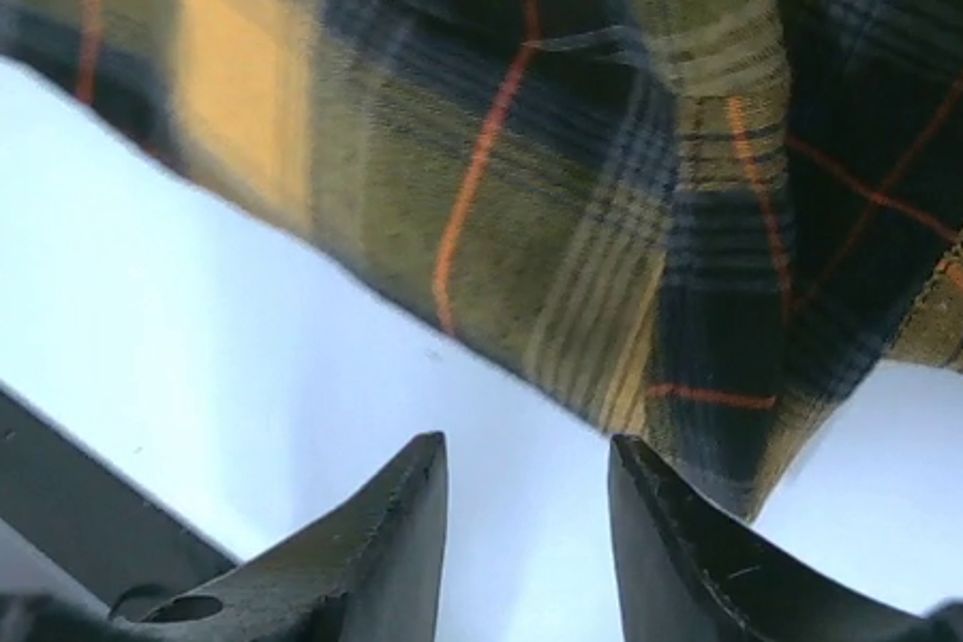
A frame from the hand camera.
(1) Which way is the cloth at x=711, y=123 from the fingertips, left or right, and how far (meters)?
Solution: The horizontal offset in the image from the tool tip to the cloth at x=711, y=123 is 0.036m to the right.
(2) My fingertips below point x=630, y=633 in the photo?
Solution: No.
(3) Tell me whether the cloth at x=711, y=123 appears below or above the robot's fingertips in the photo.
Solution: In the photo, the cloth at x=711, y=123 is above the robot's fingertips.
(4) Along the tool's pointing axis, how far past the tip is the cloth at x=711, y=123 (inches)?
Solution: The forward distance from the fingertips along the approach axis to the cloth at x=711, y=123 is 2.0in.
